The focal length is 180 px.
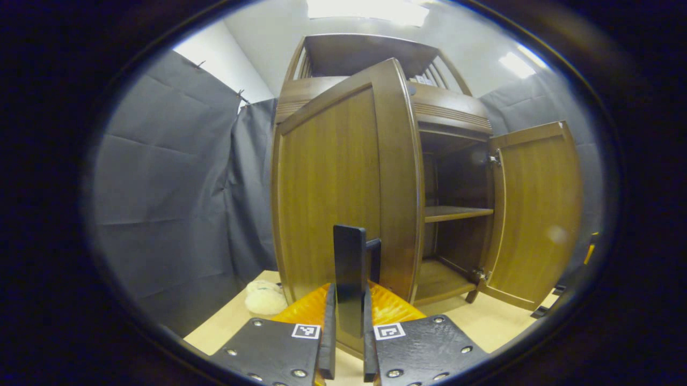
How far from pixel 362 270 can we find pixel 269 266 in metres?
1.210

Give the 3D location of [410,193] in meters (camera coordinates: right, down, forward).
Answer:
(0.054, -0.002, 0.129)

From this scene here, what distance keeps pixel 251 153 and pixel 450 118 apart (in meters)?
1.312

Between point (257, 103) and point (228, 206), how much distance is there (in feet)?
3.736

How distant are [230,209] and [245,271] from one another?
51.7cm

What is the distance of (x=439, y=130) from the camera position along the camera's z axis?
353 millimetres

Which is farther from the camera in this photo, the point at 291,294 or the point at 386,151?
the point at 291,294

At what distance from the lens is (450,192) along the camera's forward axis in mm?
589

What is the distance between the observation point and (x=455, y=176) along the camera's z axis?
544 millimetres

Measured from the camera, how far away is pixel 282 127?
32.7cm

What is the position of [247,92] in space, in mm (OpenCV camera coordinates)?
(-1080, -1344, 1386)

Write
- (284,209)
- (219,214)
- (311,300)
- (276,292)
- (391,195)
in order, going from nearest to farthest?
(311,300) → (391,195) → (284,209) → (276,292) → (219,214)

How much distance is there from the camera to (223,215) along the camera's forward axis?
95.5 centimetres

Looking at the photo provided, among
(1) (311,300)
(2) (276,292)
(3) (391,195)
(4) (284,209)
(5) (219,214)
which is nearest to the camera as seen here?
(1) (311,300)

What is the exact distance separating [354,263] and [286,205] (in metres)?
0.238

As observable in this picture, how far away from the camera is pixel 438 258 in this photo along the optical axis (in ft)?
2.144

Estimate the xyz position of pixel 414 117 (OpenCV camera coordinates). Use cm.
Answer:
(6.1, -7.6, 12.3)

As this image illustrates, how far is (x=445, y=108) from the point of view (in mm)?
342

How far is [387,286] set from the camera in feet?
0.458

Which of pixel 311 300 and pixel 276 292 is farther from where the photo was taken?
pixel 276 292

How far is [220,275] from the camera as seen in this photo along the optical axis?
795 millimetres

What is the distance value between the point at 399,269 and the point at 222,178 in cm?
127.4

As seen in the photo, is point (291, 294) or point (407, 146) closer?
point (407, 146)
